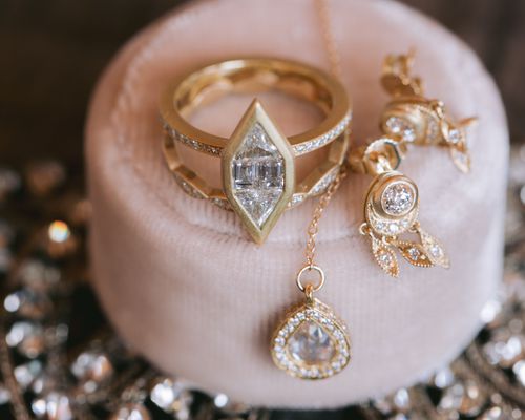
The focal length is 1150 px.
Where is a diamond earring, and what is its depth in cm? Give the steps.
Pixel: (394, 209)
Opposite edges: (372, 142), (413, 265)
Apparent span = sqrt((413 - 372)^2 + (265 - 142)^2) = 130 px
True span ≈ 1.4 cm
Depth = focal length * true span / apparent span = 1150 * 1.4 / 130 = 12.4 cm
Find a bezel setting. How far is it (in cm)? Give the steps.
Pixel: (278, 154)
Opposite edges: (256, 100), (260, 243)
Apparent span = sqrt((260 - 256)^2 + (243 - 100)^2) = 143 px
True span ≈ 1.5 cm
Depth = focal length * true span / apparent span = 1150 * 1.5 / 143 = 12.1 cm
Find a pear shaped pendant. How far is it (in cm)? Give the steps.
Pixel: (311, 341)
Opposite edges: (307, 378), (309, 285)
Apparent span = sqrt((309 - 307)^2 + (378 - 285)^2) = 93 px
True span ≈ 1.0 cm
Depth = focal length * true span / apparent span = 1150 * 1.0 / 93 = 12.4 cm
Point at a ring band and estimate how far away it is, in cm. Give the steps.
Pixel: (256, 139)
Opposite edges: (166, 130), (347, 145)
Apparent span = sqrt((347 - 166)^2 + (145 - 130)^2) = 182 px
True span ≈ 2.0 cm
Depth = focal length * true span / apparent span = 1150 * 2.0 / 182 = 12.6 cm
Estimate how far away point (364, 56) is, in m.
0.153
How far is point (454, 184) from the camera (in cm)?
13.5
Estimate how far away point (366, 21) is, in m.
0.157
